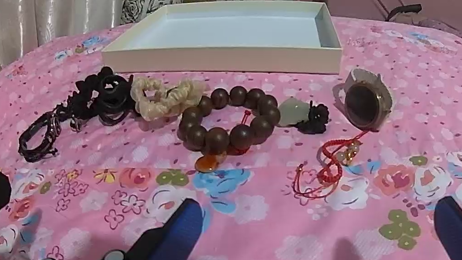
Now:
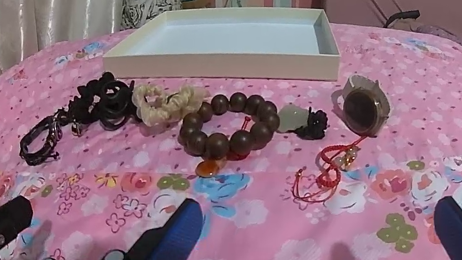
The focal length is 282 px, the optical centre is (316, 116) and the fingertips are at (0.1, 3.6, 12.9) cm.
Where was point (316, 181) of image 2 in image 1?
[317, 176]
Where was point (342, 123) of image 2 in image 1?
[344, 117]
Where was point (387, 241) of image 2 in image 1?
[390, 238]
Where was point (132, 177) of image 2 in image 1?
[130, 172]
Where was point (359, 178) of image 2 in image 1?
[361, 173]
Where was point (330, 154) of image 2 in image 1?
[332, 149]
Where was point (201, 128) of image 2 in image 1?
[200, 122]
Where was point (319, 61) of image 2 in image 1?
[321, 54]
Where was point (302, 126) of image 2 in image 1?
[303, 120]
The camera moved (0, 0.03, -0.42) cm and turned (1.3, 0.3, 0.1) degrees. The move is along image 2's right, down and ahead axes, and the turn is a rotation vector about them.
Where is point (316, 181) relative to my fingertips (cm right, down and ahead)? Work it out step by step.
Same point in image 1: (317, 176)
Lens distortion: small
With the camera's turn undone = (317, 176) rotated by (-1.3, -0.3, -0.1) degrees = (316, 183)
Parallax in y = 183 − 181 = 2 px, too small to triangulate
Depth ≈ 21.7 cm
Right of the camera = (x − centre x) × depth / focal length = (316 − 316) × 21.7 / 282 = 0.0 cm
Down from the camera = (y − centre y) × depth / focal length = (181 − 116) × 21.7 / 282 = 5.0 cm
Offset = (right, down, depth) − fingertips = (0.0, 5.0, 21.7) − (0.1, 3.6, 12.9) = (-0.1, 1.4, 8.8) cm
Between the fingers? no
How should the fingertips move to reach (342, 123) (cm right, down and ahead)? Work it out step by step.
Same point in image 1: (344, 117)
Lens distortion: small
With the camera's turn undone = (344, 117) rotated by (-1.3, -0.3, -0.1) degrees = (343, 123)
Parallax in x = 343 − 342 = 1 px, too small to triangulate
Depth ≈ 29.1 cm
Right of the camera = (x − centre x) × depth / focal length = (342 − 316) × 29.1 / 282 = 2.7 cm
Down from the camera = (y − centre y) × depth / focal length = (123 − 116) × 29.1 / 282 = 0.7 cm
Offset = (right, down, depth) − fingertips = (2.7, 0.7, 29.1) − (0.1, 3.6, 12.9) = (2.6, -2.9, 16.2) cm
Between the fingers? no
